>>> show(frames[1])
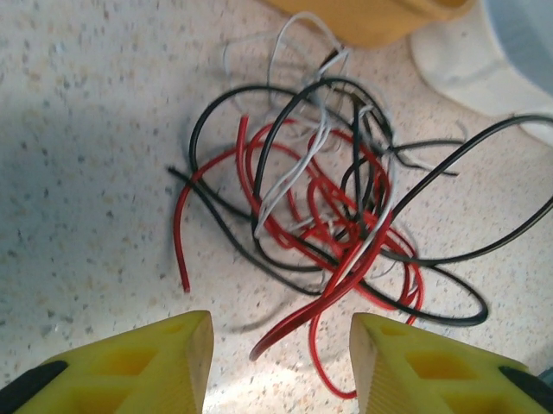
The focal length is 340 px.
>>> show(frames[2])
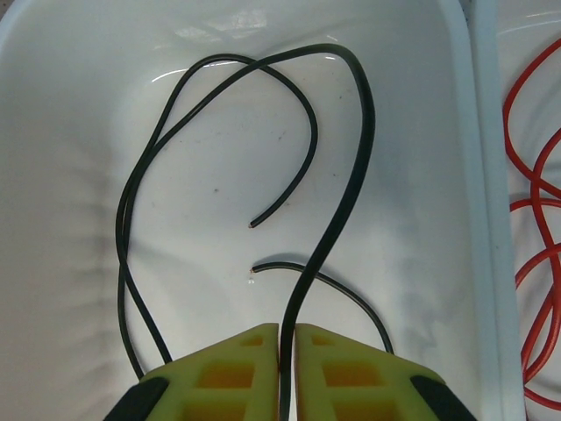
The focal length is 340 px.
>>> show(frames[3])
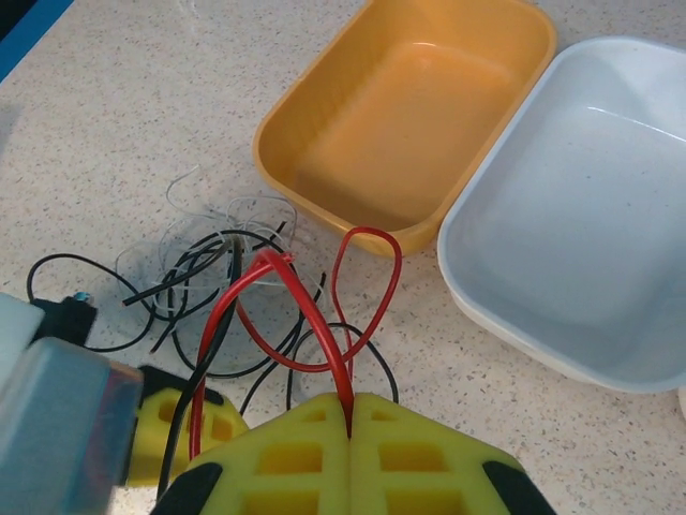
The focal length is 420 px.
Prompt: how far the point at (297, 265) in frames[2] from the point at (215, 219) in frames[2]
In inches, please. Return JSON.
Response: {"answer_in": 1.8}

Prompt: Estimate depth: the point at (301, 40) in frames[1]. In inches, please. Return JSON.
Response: {"answer_in": 8.4}

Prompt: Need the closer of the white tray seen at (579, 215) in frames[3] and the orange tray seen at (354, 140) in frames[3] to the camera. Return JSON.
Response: {"answer": "white tray"}

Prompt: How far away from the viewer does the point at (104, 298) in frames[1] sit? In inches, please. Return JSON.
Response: {"answer_in": 5.5}

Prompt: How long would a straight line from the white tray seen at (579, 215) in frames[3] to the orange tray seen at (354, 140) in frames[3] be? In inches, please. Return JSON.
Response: {"answer_in": 7.9}

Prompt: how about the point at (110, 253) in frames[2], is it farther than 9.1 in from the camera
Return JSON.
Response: {"answer": false}

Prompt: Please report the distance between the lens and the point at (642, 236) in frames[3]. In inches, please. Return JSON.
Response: {"answer_in": 12.3}

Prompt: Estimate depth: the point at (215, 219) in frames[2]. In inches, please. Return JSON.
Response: {"answer_in": 6.7}

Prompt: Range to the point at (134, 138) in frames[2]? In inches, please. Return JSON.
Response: {"answer_in": 6.9}

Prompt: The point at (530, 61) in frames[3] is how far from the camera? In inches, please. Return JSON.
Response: {"answer_in": 13.9}

